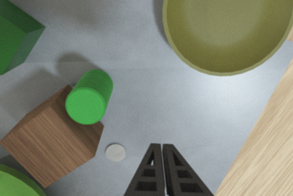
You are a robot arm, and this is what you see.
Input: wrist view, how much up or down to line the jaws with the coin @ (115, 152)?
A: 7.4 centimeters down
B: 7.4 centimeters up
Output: A
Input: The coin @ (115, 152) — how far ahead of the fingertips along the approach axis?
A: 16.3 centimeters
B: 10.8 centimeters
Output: B
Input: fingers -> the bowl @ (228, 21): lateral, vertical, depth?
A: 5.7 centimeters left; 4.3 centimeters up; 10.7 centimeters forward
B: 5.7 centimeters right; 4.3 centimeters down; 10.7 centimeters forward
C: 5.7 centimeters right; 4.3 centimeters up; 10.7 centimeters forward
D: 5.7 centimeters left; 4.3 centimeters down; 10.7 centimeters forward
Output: C
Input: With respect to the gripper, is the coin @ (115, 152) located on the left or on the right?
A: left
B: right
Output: A
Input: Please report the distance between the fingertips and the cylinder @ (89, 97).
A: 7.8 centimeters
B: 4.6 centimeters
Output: A
